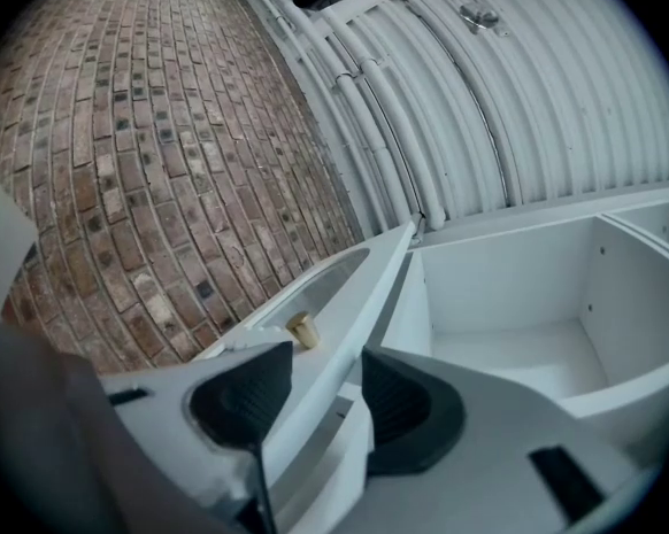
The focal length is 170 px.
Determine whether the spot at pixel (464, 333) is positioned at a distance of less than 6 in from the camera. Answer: No.
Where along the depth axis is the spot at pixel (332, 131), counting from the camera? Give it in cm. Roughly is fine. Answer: 88 cm.
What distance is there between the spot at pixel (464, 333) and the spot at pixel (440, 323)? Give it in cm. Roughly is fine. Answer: 7 cm.
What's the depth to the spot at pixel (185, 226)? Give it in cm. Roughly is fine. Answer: 35 cm.
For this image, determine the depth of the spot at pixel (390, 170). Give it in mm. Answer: 795 mm.
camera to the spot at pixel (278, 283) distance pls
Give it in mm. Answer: 553 mm.
